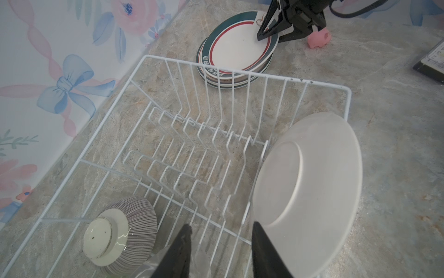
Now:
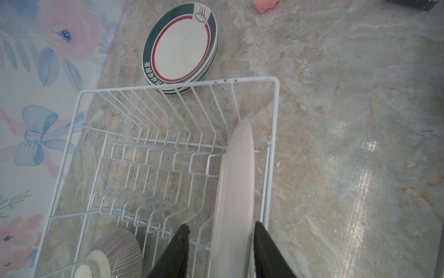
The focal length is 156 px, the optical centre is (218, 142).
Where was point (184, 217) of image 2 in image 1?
[207, 201]
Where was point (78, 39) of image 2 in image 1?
[136, 16]
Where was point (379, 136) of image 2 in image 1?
[402, 168]
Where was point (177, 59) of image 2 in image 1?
[230, 60]
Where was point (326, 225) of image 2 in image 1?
[350, 235]
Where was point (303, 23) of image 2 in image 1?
[345, 65]
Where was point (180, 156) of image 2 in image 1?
[215, 143]
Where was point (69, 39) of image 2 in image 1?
[129, 13]
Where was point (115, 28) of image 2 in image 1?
[168, 20]
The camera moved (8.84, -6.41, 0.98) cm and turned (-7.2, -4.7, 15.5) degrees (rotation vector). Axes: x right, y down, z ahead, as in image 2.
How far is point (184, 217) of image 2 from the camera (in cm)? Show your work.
In image 1: (207, 201)
Lens distortion: small, but non-square pixels can throw off triangulation
Depth ~ 28.6 cm
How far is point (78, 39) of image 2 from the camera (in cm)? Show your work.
In image 1: (136, 16)
Lens distortion: small, but non-square pixels can throw off triangulation
Depth ~ 42.3 cm
